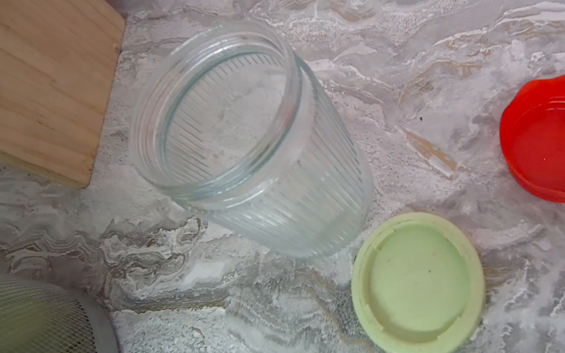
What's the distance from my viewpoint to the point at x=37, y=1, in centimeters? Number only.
39.2
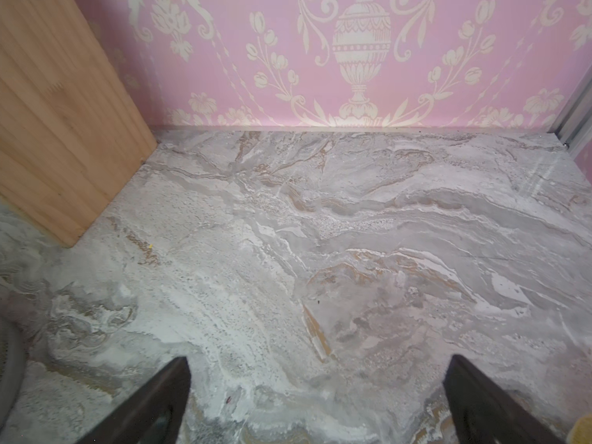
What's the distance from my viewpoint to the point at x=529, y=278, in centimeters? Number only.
24.2
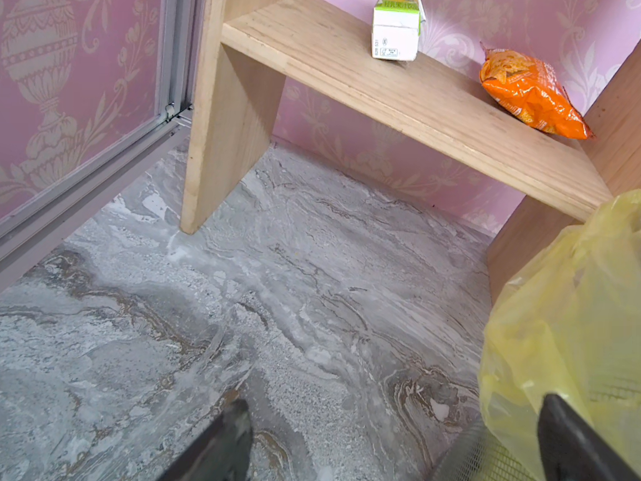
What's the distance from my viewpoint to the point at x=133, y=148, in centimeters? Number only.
52.6
